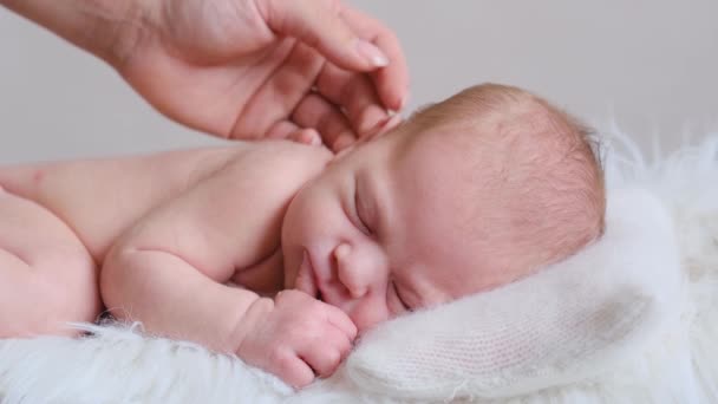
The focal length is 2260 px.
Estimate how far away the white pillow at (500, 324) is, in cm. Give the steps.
Endpoints: (356, 385), (663, 205)
Physical size ≈ 12.3 cm
Size in the image = √((663 − 356)² + (385 − 205)²) = 356 px
Depth = focal length × physical size ÷ size in the image = 2260 × 12.3 ÷ 356 = 78.1 cm
